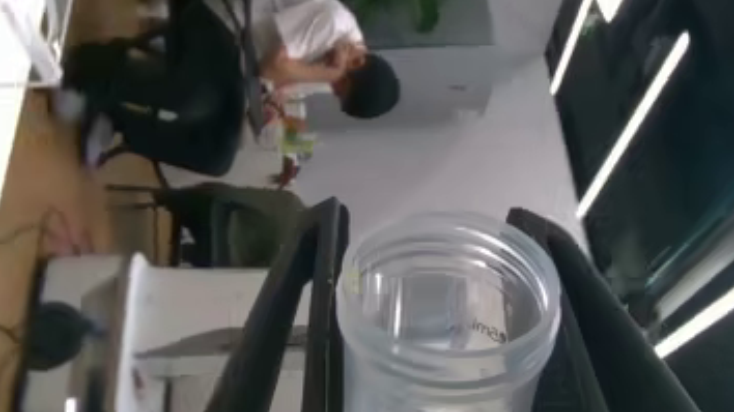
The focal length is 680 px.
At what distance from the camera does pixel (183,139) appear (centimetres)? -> About 230.4 centimetres.
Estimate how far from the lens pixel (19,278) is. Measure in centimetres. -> About 187.1 centimetres.
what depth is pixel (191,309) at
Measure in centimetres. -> About 197.3 centimetres.
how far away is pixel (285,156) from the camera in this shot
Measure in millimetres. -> About 3447 millimetres.
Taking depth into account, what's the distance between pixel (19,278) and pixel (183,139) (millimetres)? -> About 701 millimetres.
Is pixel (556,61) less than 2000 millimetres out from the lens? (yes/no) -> No.
